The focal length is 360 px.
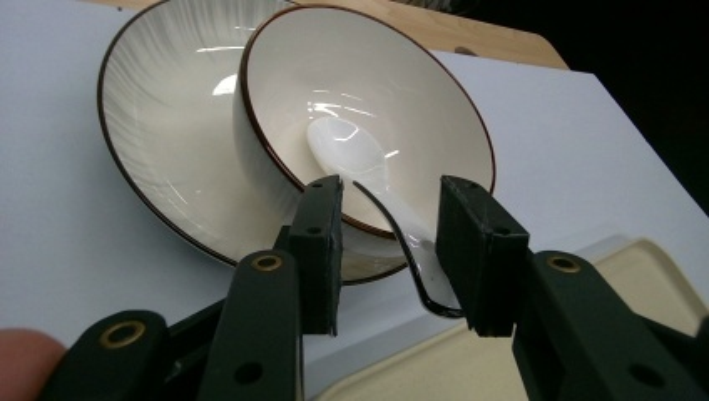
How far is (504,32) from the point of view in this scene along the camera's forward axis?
1.636 ft

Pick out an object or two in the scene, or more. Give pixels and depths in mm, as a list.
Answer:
- white spoon [351,154]: 178 mm

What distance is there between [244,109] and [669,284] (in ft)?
1.288

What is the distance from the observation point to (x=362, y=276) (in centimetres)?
15.1

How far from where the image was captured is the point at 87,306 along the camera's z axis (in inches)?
5.18

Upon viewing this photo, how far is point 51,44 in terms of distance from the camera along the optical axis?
6.91 inches

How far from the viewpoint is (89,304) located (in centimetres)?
13.2

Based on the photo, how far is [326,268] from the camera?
74 mm

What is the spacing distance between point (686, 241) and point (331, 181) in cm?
47.5

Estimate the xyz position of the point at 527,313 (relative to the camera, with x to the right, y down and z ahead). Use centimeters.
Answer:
(3.5, 2.3, 7.3)

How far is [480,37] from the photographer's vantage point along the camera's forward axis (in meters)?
0.455

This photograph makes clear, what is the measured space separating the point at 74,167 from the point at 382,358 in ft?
0.525

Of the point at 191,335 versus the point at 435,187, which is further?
the point at 435,187

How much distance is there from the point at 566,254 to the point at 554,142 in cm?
33.9

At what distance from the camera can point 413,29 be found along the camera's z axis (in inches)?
15.22

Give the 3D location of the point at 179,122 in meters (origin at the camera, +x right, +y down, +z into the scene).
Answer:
(-0.085, -0.038, 0.175)

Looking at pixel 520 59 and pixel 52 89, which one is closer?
pixel 52 89
